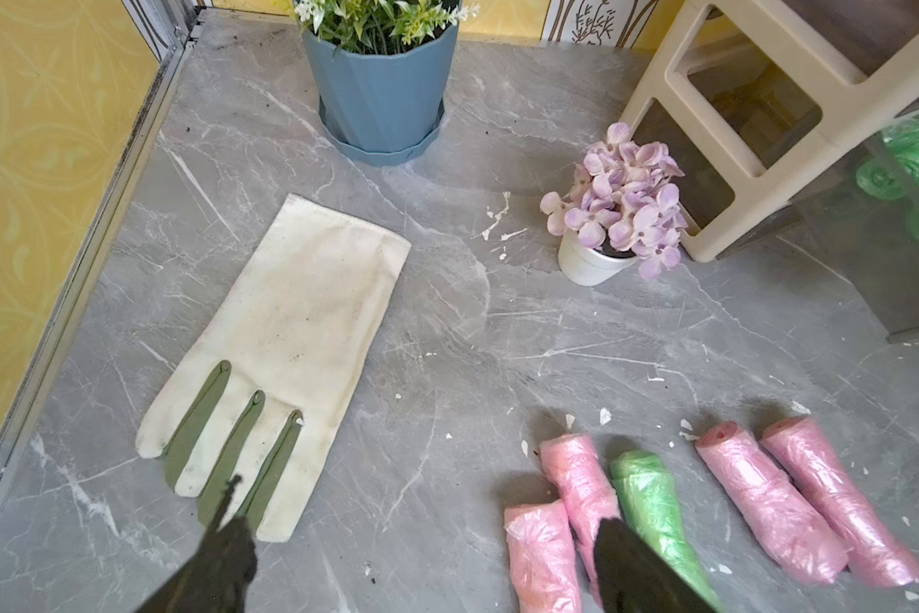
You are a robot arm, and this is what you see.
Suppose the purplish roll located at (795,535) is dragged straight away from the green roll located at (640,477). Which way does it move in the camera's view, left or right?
right
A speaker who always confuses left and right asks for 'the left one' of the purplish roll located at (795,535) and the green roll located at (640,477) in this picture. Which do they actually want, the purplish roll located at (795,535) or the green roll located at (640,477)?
the purplish roll
